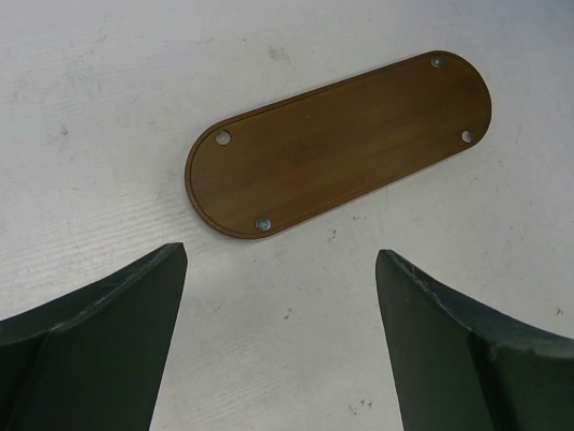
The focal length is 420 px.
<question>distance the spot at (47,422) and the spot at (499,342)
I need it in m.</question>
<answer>0.077m</answer>
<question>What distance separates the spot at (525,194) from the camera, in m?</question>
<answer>0.441m</answer>
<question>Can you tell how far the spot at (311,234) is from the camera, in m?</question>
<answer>0.374m</answer>
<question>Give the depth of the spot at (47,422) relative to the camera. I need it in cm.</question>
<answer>7.2cm</answer>
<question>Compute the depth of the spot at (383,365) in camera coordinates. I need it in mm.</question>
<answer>377mm</answer>
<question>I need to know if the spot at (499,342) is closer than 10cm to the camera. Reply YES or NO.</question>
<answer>YES</answer>
